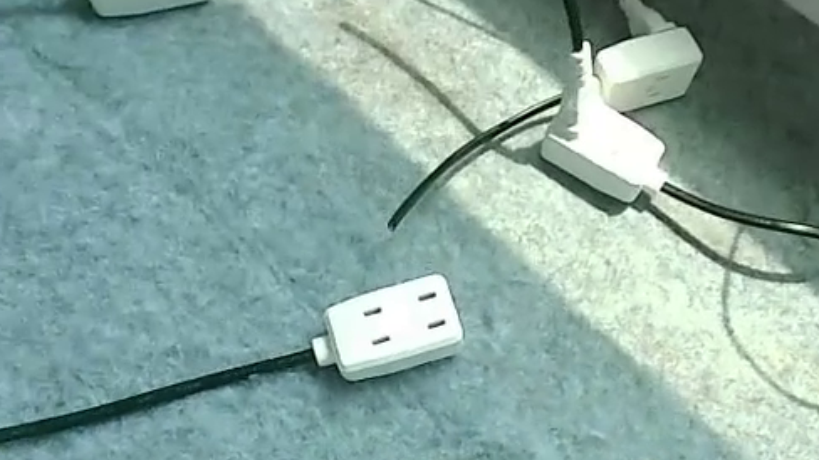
Input: For my lab report, what is the width of the white plug at pixel (396, 328)? Tell me briefly.
Output: I'd put it at 3.2 cm.
Input: Roughly how long would you say the white plug at pixel (396, 328) is? Tell me briefly.
Output: Probably 5.6 cm.
